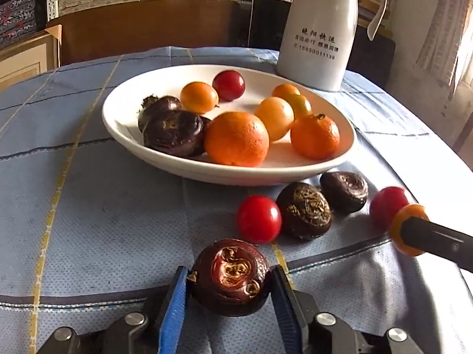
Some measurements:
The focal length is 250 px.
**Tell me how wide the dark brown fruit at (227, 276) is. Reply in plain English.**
Roughly 3.8 cm.

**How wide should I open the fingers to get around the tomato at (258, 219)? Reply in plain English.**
2.8 cm, roughly.

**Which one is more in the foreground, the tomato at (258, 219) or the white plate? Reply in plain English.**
The tomato is closer.

